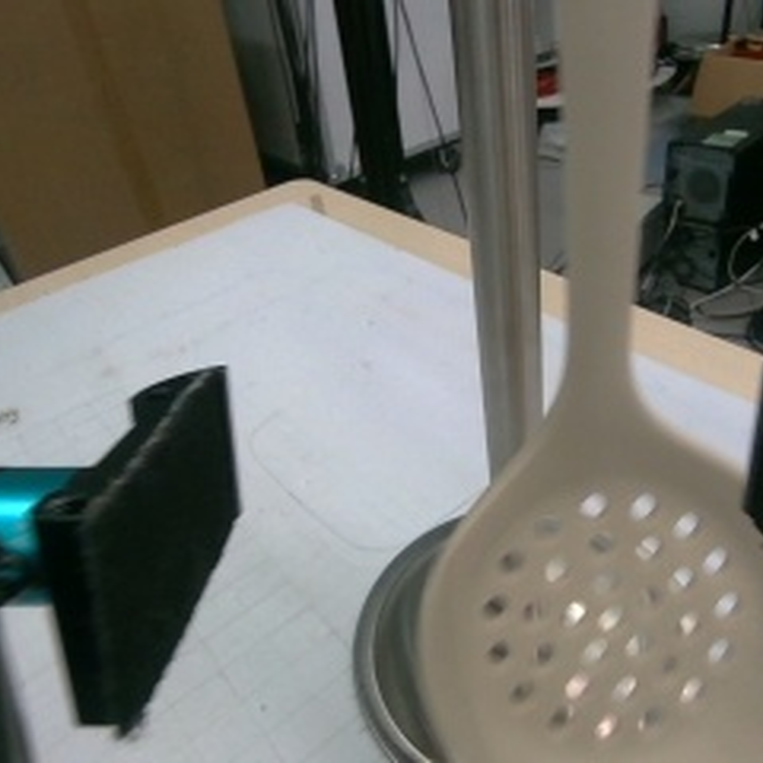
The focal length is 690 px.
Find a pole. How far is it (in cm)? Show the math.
Position in the image: (497, 240)
Endpoints: (472, 238), (536, 233)
Size in pixels = √((536 − 472)² + (238 − 233)²) = 64 px
Physical size ≈ 1.6 cm
Distance from the camera = focal length × physical size / size in pixels = 690 × 1.6 / 64 = 17.2 cm
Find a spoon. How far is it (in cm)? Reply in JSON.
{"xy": [611, 621], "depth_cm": 15.8}
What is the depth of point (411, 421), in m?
0.42
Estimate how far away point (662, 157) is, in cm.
242.8
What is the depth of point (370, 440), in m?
0.41
